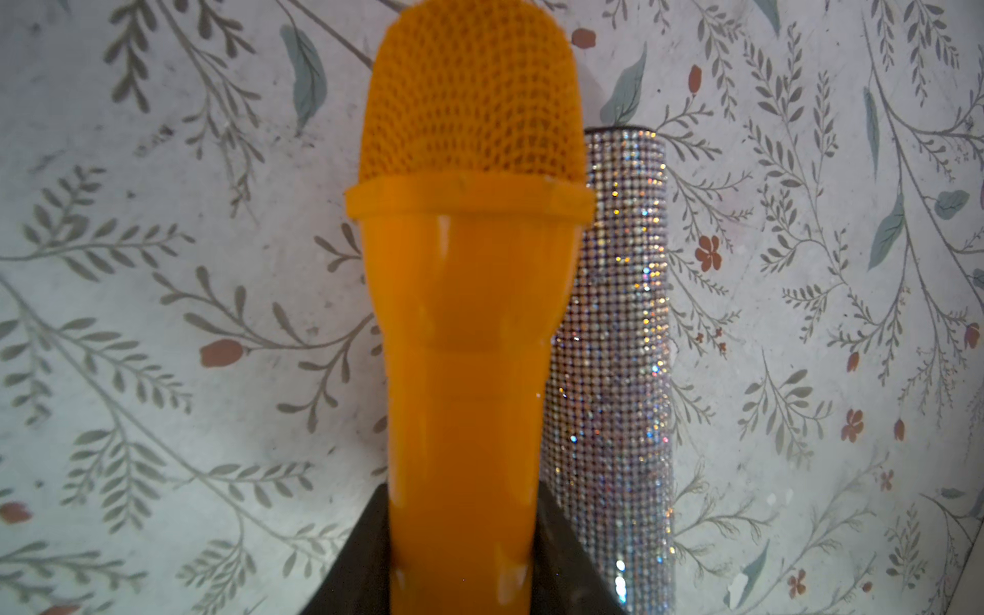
> by how far is the glittery silver microphone at (613, 373) above or below the gripper axis in the wrist cam image
(in centimetres) Reply in plain English.
The gripper's vertical error to the glittery silver microphone at (613, 373), expressed in its own frame, is 2.9 cm up.
> Could you tell me how far to the left or right the glittery silver microphone at (613, 373) is from the fingers? (in centimetres) Reply in plain English.
Centering the tool tip on the glittery silver microphone at (613, 373) calls for a sideways translation of 4.0 cm to the right.
> How far does the TCP still need to travel forward to reach the level of the glittery silver microphone at (613, 373)? (in centimetres) Reply in plain English.
The forward offset of the glittery silver microphone at (613, 373) from the gripper's fingertips along the gripper's axis is 1.4 cm.
